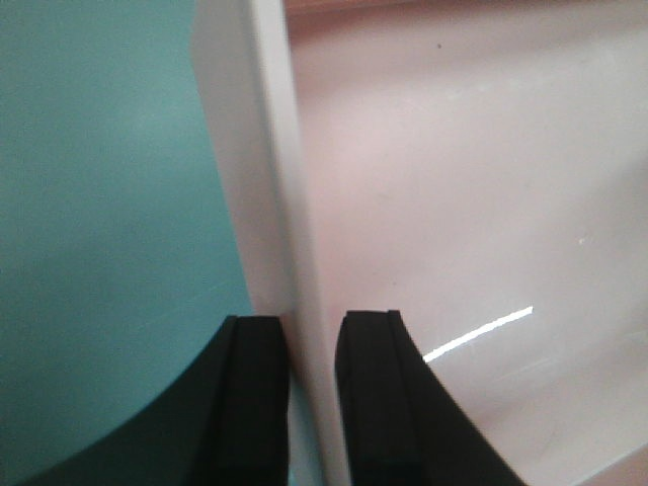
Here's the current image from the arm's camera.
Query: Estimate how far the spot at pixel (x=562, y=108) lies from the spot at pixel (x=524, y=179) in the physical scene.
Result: 0.037 m.
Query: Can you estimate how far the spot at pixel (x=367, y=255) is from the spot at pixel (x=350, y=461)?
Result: 0.126 m.
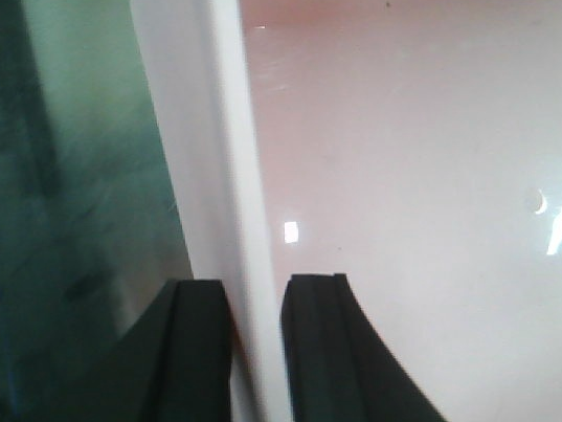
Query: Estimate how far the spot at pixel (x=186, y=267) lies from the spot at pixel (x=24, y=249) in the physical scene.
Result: 0.090 m.
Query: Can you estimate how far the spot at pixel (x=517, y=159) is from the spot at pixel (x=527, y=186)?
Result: 0.013 m.
